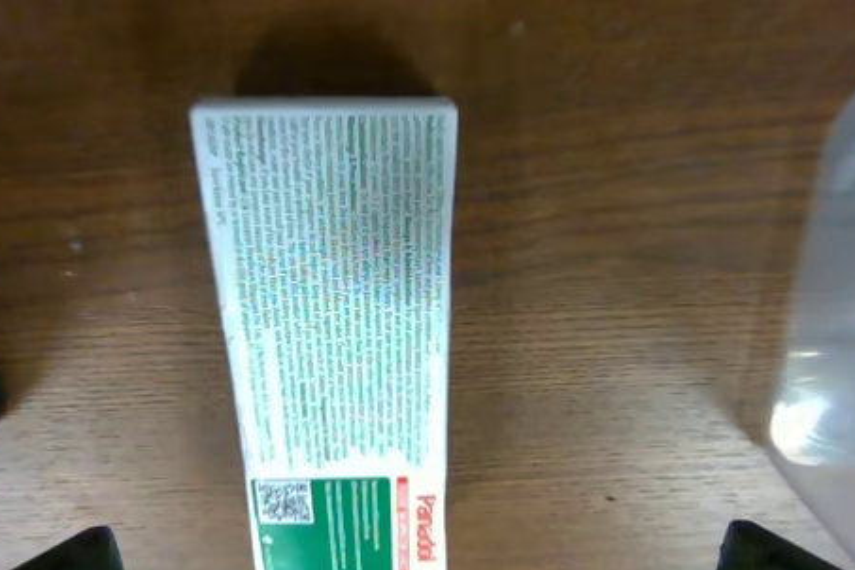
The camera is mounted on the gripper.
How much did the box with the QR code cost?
Can't tell from the photo.

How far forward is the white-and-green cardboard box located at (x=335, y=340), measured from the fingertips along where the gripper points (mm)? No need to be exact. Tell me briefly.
51 mm or so.

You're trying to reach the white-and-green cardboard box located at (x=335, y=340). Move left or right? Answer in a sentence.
That's left.

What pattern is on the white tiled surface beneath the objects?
It's not white tile; it's brown wood grain.

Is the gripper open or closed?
The gripper is open, with its two dark tips wide apart.

